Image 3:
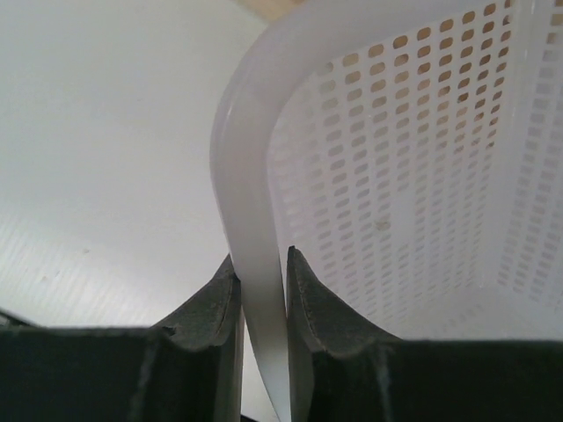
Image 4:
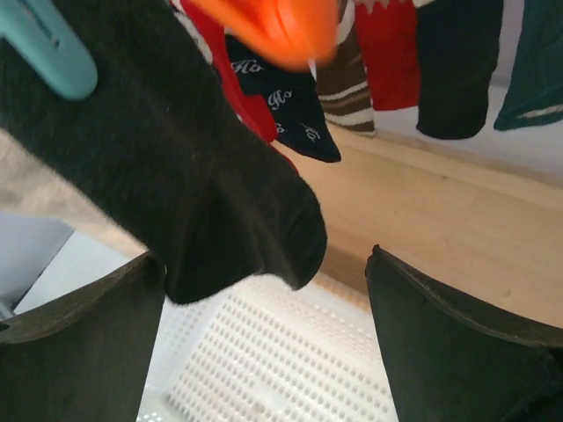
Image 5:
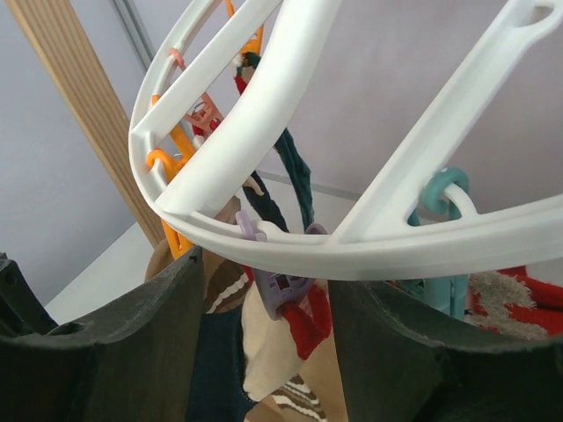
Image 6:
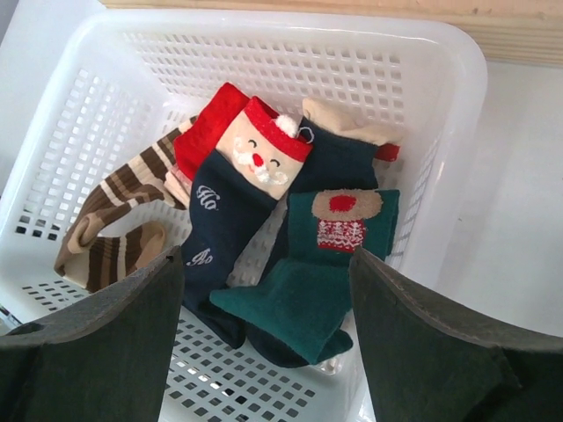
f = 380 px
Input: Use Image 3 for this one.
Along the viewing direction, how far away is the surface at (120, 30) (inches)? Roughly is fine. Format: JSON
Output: {"result_in": 11}
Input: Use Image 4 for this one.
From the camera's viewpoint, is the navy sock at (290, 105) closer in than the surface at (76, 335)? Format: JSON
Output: {"result": false}
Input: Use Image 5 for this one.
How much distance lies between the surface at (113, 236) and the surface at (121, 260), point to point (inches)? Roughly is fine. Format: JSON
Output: {"result_in": 5}
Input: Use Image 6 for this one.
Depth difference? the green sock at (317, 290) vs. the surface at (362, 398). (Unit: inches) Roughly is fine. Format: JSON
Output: {"result_in": 2}
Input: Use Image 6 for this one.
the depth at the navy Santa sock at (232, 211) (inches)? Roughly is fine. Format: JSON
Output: {"result_in": 12}
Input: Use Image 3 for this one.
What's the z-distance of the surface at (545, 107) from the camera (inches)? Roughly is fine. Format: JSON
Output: {"result_in": 10}
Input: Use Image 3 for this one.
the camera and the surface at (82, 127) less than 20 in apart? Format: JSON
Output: {"result": true}
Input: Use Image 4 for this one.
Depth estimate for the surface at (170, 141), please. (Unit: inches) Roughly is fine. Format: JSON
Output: {"result_in": 5}
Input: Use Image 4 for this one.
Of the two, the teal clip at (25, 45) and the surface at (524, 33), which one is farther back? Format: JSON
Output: {"result": "surface at (524, 33)"}
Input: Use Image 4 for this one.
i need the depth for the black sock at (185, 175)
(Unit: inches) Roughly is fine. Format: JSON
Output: {"result_in": 5}
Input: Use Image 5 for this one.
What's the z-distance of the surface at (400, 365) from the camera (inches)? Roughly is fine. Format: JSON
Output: {"result_in": 3}
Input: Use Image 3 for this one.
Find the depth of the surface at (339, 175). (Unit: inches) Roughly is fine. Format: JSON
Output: {"result_in": 9}
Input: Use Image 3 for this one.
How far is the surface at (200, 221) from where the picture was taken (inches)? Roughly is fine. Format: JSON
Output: {"result_in": 12}
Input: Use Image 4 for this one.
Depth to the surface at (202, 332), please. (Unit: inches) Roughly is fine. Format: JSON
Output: {"result_in": 21}
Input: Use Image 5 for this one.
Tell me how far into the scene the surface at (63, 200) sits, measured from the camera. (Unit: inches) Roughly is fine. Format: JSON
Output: {"result_in": 29}
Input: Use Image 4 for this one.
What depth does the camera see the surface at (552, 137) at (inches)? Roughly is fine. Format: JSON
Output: {"result_in": 20}
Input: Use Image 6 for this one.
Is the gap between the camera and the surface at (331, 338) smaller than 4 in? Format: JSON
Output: {"result": false}
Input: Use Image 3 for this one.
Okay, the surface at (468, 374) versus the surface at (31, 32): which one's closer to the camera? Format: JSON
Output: {"result": "surface at (468, 374)"}
